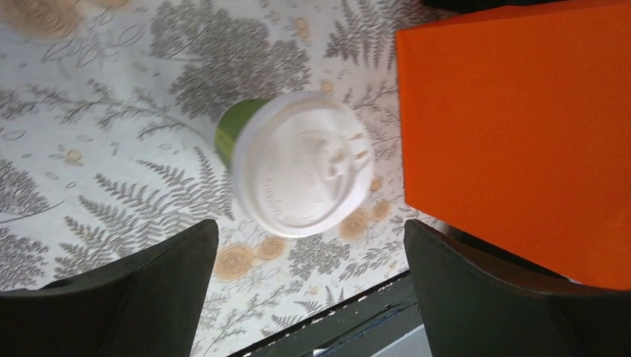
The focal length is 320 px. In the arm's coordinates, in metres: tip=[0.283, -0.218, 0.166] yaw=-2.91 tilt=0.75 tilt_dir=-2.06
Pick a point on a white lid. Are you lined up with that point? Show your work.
White lid: pixel (303, 166)
Spot straight below the gripper: (278, 196)
Offset right in the image ≈ 0.015 m
Offset up in the image ≈ 0.016 m
Image right, in the arm's axes = (cos(yaw), sin(yaw)) = (cos(-2.91), sin(-2.91)) = (-0.973, -0.230)
Image up, in the arm's axes = (-sin(yaw), cos(yaw)) = (0.230, -0.973)
Move = offset right * image right + offset up * image up = 0.015 * (-0.973, -0.230) + 0.016 * (0.230, -0.973) = (-0.011, -0.019) m
Target = tip + move = (0.283, -0.218) + (-0.011, -0.019) = (0.272, -0.237) m
Distance to move = sqrt((-0.011)^2 + (-0.019)^2) = 0.022 m
Lined up (within 0.02 m)? 0.022 >= 0.02, so no
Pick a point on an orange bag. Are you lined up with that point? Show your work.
Orange bag: pixel (516, 72)
Spot straight below the gripper: (278, 196)
Offset right in the image ≈ 0.193 m
Offset up in the image ≈ 0.068 m
Image right, in the arm's axes = (cos(yaw), sin(yaw)) = (cos(-2.91), sin(-2.91)) = (-0.973, -0.230)
Image up, in the arm's axes = (-sin(yaw), cos(yaw)) = (0.230, -0.973)
Move = offset right * image right + offset up * image up = 0.193 * (-0.973, -0.230) + 0.068 * (0.230, -0.973) = (-0.172, -0.111) m
Target = tip + move = (0.283, -0.218) + (-0.172, -0.111) = (0.111, -0.329) m
Distance to move = sqrt((-0.172)^2 + (-0.111)^2) = 0.205 m
Lined up (within 0.02 m)? 0.205 >= 0.02, so no
